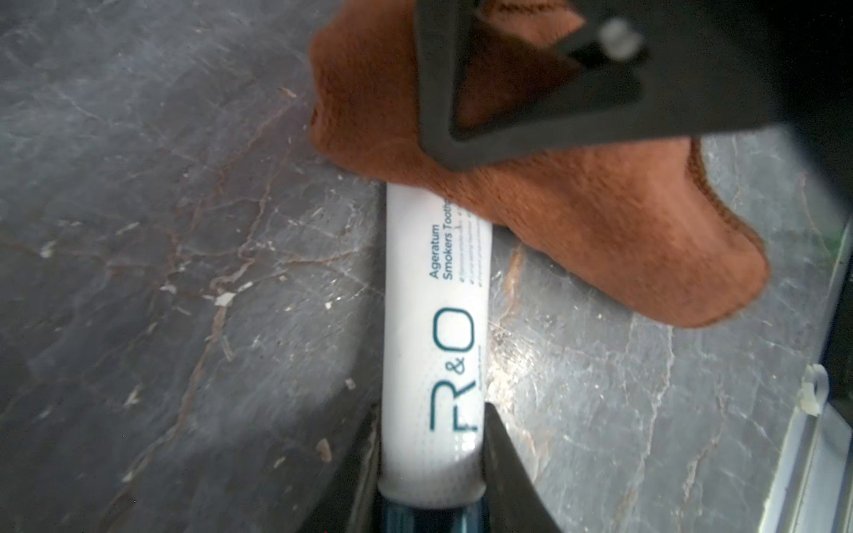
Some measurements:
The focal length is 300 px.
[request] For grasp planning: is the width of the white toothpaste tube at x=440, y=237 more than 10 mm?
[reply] Yep
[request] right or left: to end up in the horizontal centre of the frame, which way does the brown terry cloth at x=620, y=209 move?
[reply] left
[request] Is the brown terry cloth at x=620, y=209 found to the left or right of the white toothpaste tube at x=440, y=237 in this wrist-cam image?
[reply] right
